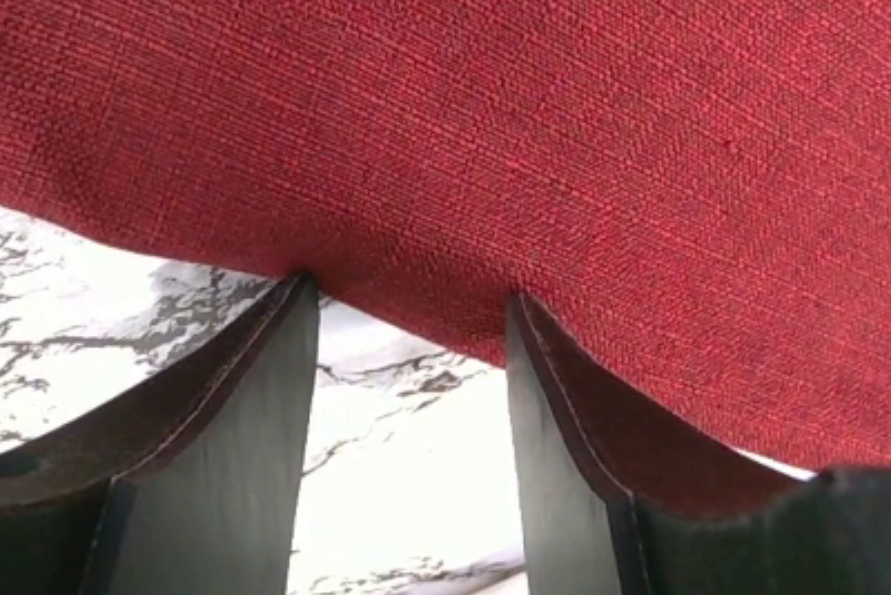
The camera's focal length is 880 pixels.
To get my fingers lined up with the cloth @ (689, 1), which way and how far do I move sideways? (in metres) Right 0.047 m.
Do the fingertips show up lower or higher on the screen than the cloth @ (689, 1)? Lower.
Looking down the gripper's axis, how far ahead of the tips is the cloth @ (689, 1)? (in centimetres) 3.3 cm.
